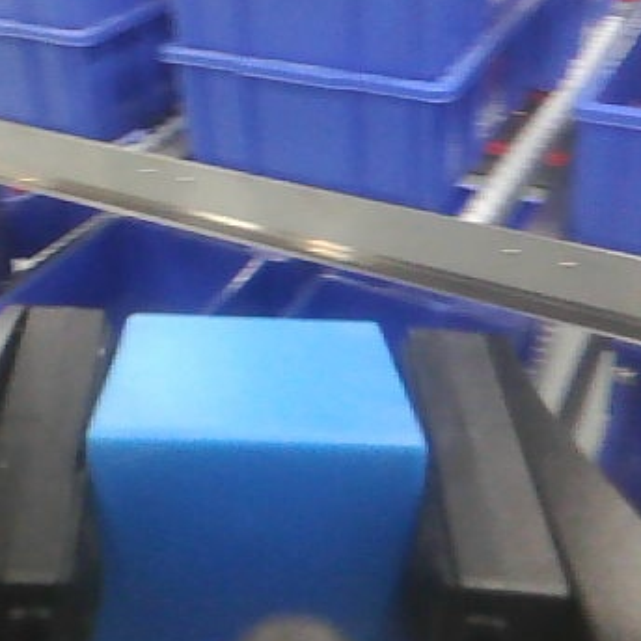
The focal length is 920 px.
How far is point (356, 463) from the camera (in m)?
0.089
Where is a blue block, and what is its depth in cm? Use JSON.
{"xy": [259, 453], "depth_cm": 8.9}
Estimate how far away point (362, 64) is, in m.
1.007
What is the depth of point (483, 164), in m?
1.161
